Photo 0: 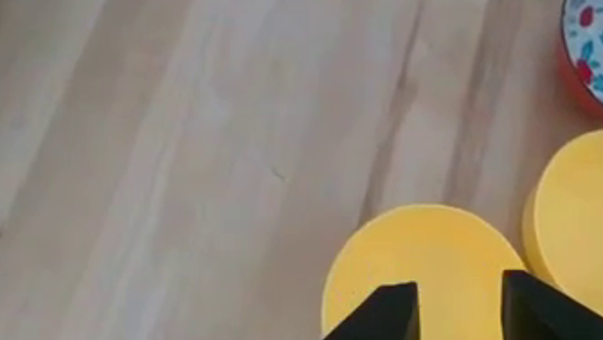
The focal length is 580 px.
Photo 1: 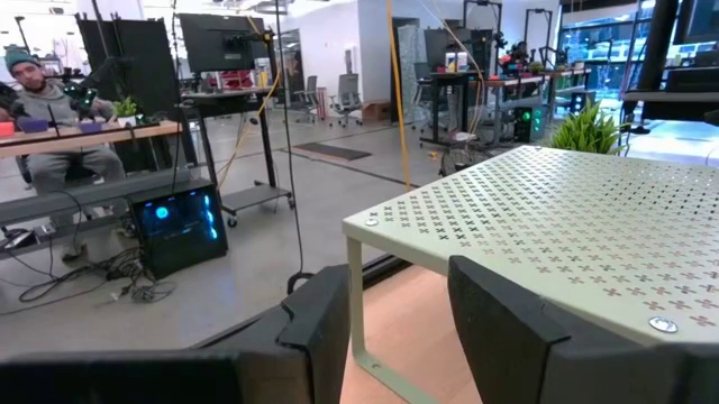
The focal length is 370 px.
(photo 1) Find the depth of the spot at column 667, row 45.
Approx. 79.5 cm
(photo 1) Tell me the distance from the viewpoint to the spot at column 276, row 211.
Approx. 268.6 cm
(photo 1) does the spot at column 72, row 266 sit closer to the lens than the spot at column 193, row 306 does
No
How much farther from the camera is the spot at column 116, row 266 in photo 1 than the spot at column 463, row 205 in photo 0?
167.3 cm
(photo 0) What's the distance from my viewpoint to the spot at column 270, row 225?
Approx. 34.7 cm
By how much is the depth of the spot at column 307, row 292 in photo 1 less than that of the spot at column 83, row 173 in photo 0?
26.8 cm
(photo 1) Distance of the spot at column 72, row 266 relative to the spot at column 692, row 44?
Approx. 280.7 cm
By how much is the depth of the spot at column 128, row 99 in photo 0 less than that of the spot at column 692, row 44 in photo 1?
41.4 cm
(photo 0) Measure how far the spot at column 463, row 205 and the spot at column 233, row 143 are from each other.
Approx. 14.7 cm
